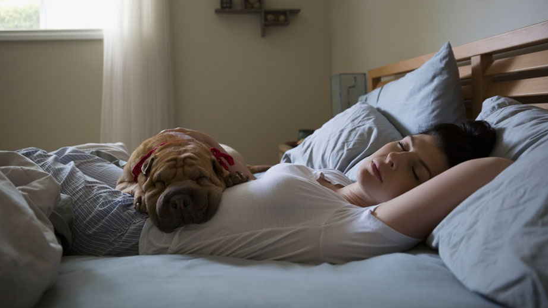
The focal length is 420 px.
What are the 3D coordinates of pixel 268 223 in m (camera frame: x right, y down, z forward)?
(-0.01, 0.16, 1.01)

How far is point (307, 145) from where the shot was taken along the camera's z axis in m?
2.08

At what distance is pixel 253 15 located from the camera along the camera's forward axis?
3818mm

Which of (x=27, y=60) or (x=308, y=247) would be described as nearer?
(x=308, y=247)

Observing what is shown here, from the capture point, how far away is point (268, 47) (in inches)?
153

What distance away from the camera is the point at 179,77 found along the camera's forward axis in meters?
3.82

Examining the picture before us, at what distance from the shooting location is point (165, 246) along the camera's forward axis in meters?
1.03

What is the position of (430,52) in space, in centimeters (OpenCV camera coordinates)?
(81, -53, 220)

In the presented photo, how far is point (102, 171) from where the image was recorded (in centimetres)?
159

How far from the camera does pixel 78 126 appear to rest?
3727 millimetres

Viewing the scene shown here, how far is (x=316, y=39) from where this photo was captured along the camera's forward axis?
394 cm

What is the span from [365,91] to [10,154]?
224 centimetres

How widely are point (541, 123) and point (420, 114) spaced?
0.57 m

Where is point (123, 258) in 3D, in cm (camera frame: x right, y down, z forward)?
(-34, 24, 96)

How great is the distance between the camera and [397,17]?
8.47 ft

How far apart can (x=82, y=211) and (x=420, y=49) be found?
1.89 metres

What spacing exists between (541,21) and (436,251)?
95 cm

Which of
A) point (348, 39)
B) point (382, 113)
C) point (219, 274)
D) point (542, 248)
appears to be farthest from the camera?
point (348, 39)

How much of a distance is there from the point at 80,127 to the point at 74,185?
108 inches

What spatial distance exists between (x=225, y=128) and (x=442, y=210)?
3.11 meters

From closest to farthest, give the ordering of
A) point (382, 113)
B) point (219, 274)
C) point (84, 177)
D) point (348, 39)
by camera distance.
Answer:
point (219, 274), point (84, 177), point (382, 113), point (348, 39)

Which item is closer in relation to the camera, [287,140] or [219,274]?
[219,274]

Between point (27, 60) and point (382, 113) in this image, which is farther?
point (27, 60)
